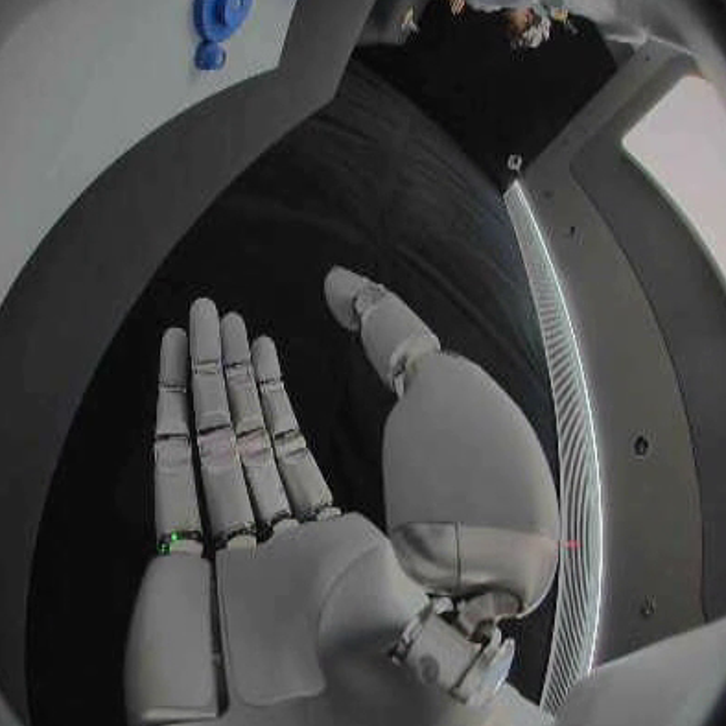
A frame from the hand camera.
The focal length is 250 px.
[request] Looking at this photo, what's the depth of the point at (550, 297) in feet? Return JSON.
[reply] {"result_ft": 6.7}
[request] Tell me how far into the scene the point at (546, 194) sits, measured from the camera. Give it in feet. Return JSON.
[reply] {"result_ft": 7.5}
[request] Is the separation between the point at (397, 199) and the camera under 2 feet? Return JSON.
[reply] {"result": false}
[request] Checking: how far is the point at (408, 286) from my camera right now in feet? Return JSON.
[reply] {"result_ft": 3.3}
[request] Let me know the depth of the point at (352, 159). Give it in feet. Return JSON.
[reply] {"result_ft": 3.6}
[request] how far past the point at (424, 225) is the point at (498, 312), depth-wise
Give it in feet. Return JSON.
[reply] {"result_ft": 0.7}
